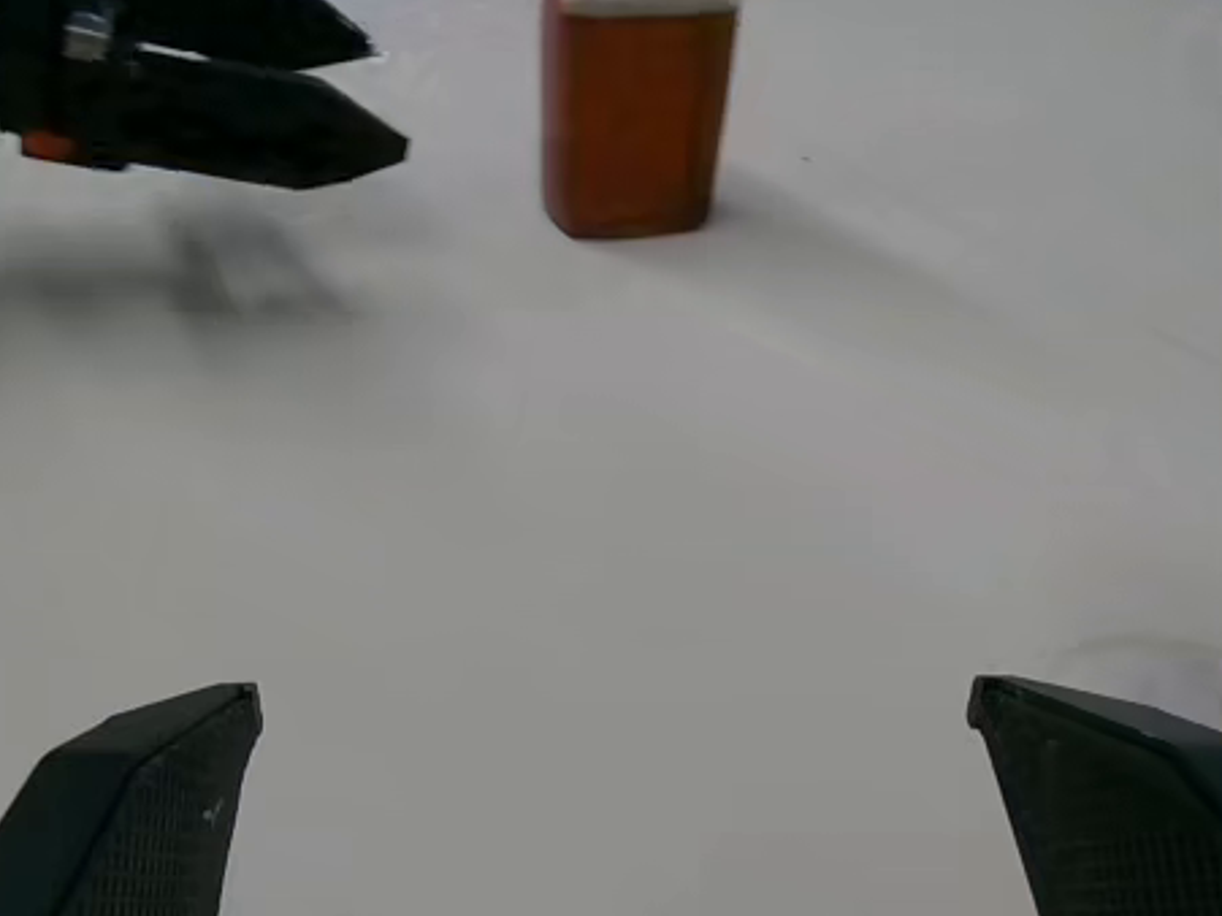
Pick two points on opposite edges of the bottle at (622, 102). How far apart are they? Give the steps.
Physical size ≈ 6.2 cm
Endpoints: (543, 102), (727, 102)
Size in pixels = 727 - 543 = 184 px
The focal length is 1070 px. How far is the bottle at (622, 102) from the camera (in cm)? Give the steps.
Distance from the camera = focal length × physical size / size in pixels = 1070 × 6.2 / 184 = 36.1 cm
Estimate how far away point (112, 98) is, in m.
0.27
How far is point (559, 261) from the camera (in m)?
0.35
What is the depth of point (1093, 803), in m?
0.08
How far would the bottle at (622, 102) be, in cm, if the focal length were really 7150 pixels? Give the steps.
Distance from the camera = focal length × physical size / size in pixels = 7150 × 6.2 / 184 = 240.9 cm
